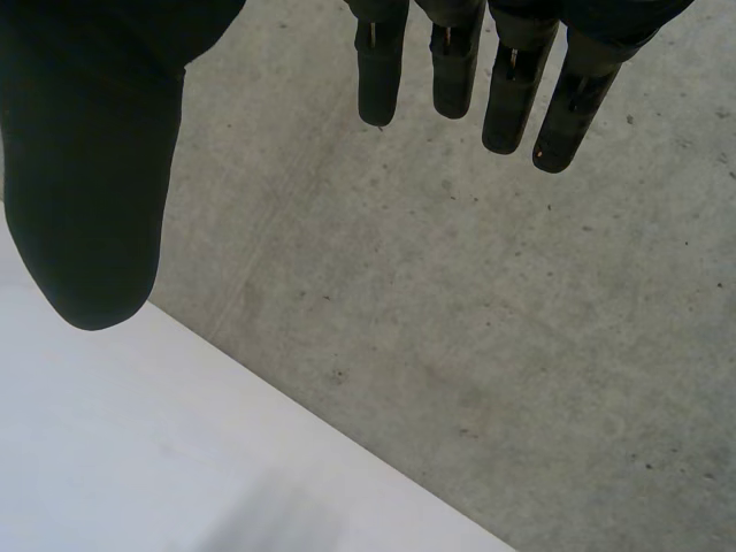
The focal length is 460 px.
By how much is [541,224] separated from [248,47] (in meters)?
0.511

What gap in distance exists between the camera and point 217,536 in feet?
1.329

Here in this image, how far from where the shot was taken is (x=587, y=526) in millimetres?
640

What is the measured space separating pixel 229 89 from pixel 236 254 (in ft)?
0.848

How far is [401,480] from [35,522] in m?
0.467

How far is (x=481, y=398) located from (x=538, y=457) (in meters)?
0.116

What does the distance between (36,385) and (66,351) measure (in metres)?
0.078

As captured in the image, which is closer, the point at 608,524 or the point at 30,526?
the point at 30,526

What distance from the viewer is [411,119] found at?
0.652 meters

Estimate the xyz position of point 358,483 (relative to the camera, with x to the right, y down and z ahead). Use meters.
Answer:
(-0.008, 0.279, 0.595)

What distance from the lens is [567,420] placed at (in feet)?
2.086

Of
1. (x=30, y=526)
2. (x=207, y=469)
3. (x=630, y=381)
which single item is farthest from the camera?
(x=630, y=381)

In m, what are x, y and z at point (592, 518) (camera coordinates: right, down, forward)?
(0.325, 0.350, 0.638)

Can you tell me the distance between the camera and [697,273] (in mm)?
591

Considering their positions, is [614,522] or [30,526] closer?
[30,526]

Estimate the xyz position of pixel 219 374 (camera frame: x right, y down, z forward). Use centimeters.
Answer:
(-21.1, 14.8, 65.7)

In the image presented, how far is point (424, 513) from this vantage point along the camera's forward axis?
62.7cm

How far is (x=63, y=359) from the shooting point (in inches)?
19.98

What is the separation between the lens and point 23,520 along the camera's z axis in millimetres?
331

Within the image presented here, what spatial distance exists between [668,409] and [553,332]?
0.182 meters

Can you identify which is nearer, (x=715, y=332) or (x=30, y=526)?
(x=30, y=526)

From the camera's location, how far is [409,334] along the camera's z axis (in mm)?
671

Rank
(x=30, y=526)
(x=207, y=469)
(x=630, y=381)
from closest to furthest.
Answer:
(x=30, y=526)
(x=207, y=469)
(x=630, y=381)
